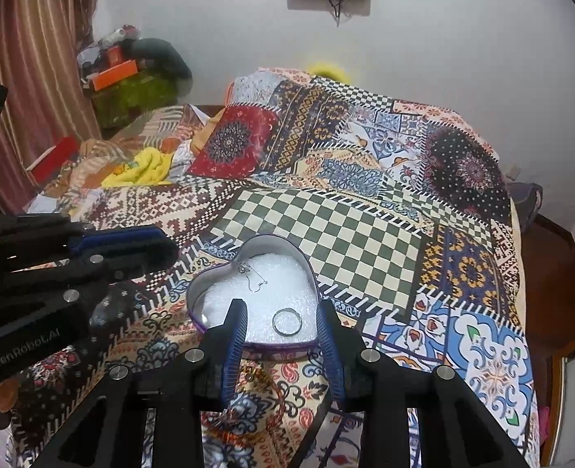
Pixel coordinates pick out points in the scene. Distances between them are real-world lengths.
Can you measure the spot at (183, 49) to the spot at (366, 36)?

111.2 cm

Roughly how much farther back than the spot at (452, 336) is the spot at (434, 230)?

8.1 cm

What depth would a depth sensor at the camera report for the spot at (123, 142)?

85.7 cm

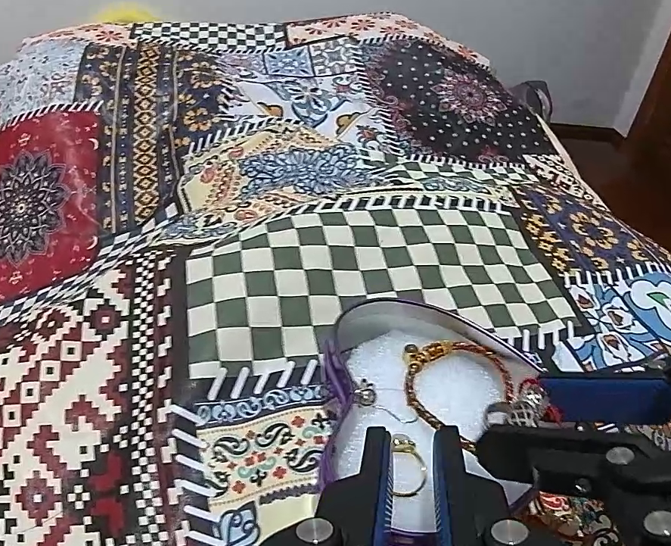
Can you measure the spot at (538, 3) to the spot at (219, 261)?

167.6 cm

Roughly how much farther back than the spot at (219, 261) is the spot at (538, 3)?

113.6 cm

What depth would a depth sensor at the camera report for the spot at (557, 253)?

27.5 cm

